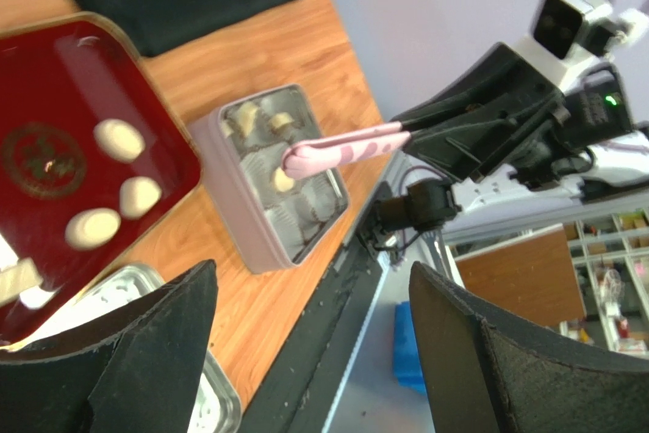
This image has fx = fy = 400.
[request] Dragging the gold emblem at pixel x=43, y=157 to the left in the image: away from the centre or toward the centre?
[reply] away from the centre
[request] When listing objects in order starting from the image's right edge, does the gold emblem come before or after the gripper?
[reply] after
